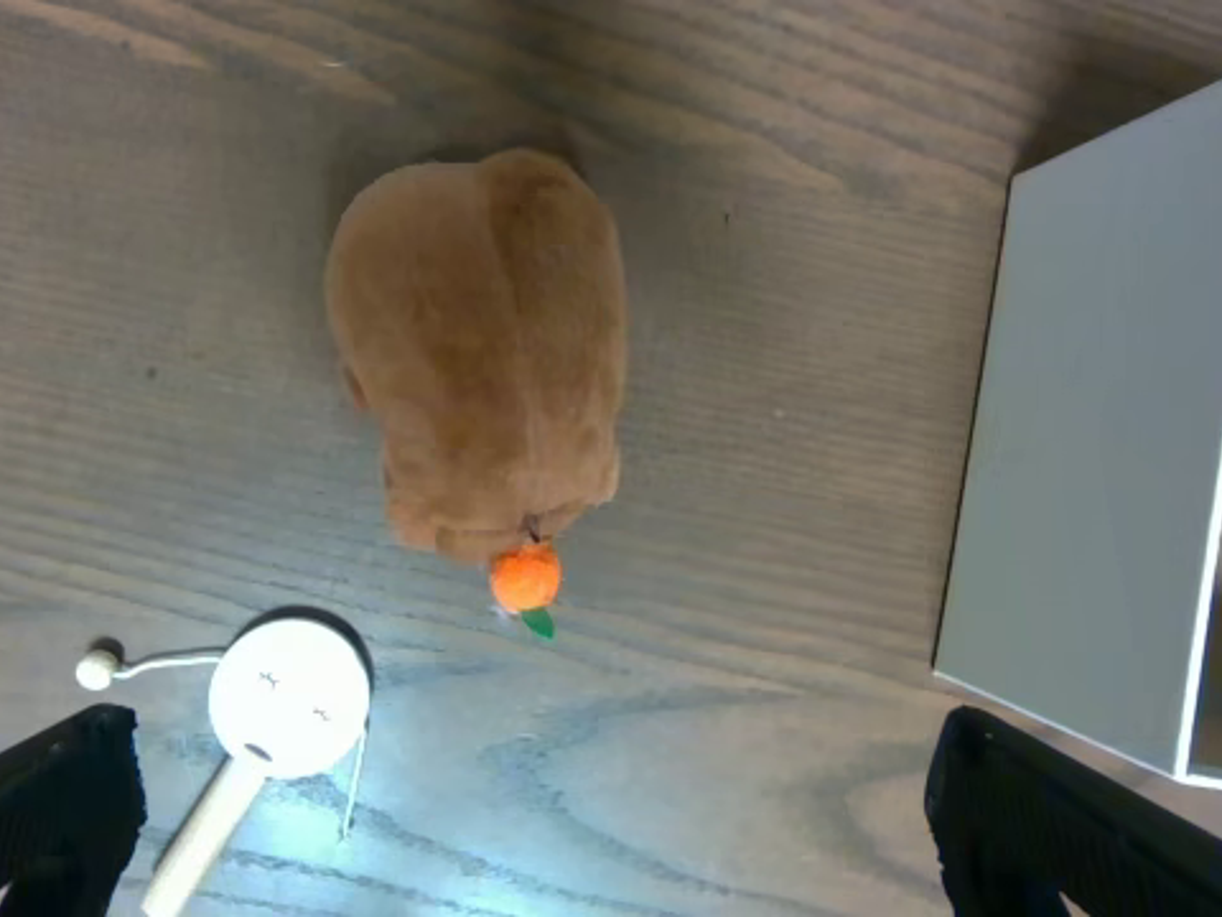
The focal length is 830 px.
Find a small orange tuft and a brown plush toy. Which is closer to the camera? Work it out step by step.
Small orange tuft: at (525, 571), depth ≈ 23.5 cm
Brown plush toy: at (474, 271), depth ≈ 19.7 cm
Compare the depths: 19.7 < 23.5
Answer: brown plush toy
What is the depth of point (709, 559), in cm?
29.3
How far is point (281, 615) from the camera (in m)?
0.275
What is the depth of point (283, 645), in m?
0.269
